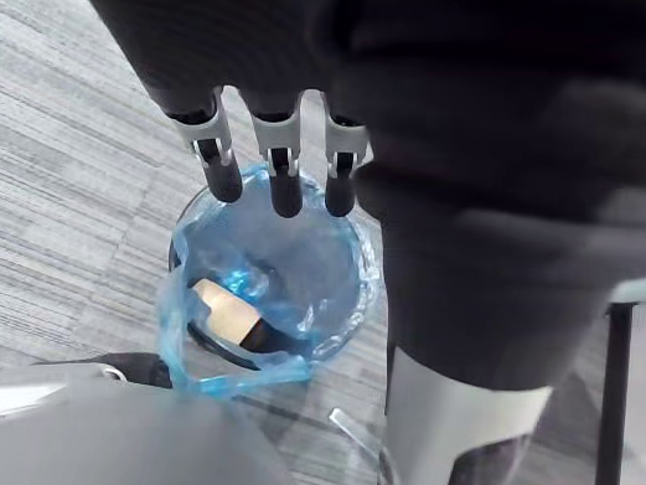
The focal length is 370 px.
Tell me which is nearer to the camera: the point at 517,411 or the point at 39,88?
the point at 517,411

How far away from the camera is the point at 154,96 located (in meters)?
0.111

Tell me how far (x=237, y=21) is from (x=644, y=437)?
1.101 metres

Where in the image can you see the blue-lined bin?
(355, 303)

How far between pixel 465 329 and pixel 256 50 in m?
0.067

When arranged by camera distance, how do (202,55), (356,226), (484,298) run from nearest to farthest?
(484,298), (202,55), (356,226)

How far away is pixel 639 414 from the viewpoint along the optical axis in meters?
0.779

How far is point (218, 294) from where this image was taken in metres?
0.502

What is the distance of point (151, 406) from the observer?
0.218 m

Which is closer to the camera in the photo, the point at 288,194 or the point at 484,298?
the point at 484,298

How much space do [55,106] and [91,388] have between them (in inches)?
20.06

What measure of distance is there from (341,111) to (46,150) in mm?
629

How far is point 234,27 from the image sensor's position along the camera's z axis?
0.074 meters

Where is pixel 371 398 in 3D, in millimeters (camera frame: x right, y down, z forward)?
(83, 266, 624)

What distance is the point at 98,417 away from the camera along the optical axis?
0.610ft

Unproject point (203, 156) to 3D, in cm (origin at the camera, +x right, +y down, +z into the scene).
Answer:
(-4.8, -3.5, 16.2)

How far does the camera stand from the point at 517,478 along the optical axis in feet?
2.186

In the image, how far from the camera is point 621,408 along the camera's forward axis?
0.807 metres
